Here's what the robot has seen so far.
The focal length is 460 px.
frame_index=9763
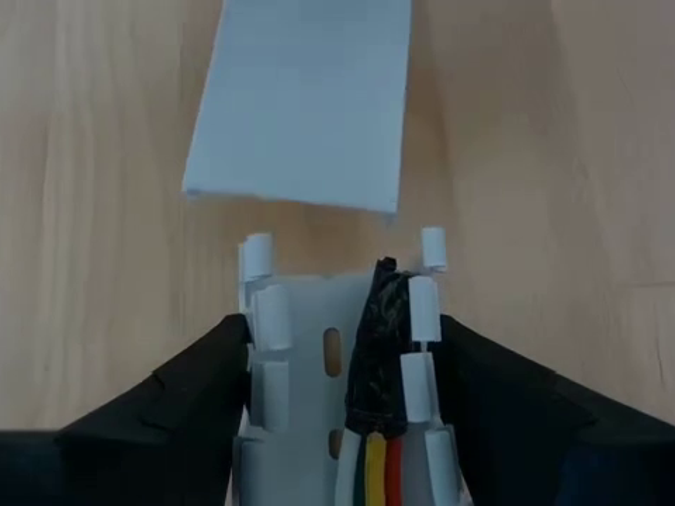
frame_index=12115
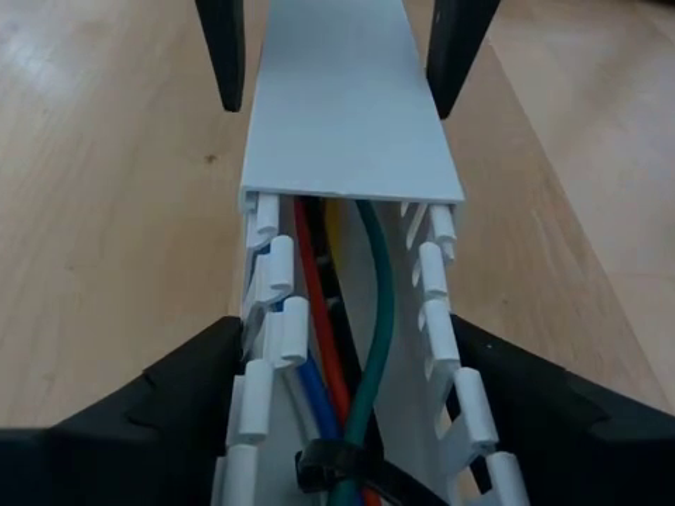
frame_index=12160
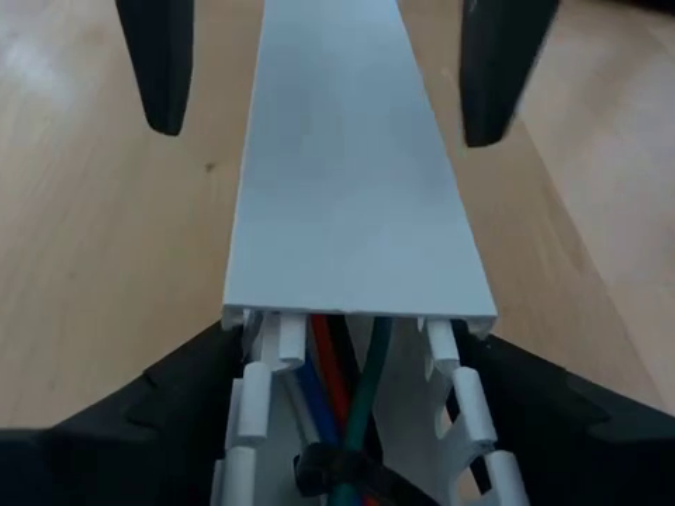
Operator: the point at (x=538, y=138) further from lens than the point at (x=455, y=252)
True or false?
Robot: True
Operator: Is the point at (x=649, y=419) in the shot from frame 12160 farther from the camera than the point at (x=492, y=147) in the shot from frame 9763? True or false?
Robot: False
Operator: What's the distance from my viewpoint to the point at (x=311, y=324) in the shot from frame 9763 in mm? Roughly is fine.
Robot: 105 mm
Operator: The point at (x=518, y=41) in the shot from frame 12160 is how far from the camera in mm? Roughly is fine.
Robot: 90 mm
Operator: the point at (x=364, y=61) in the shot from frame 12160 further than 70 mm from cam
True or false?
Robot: True
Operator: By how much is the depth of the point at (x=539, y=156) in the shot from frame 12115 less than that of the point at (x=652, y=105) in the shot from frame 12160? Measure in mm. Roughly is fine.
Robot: 52 mm
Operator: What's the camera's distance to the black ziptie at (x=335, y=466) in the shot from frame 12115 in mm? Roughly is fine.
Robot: 89 mm
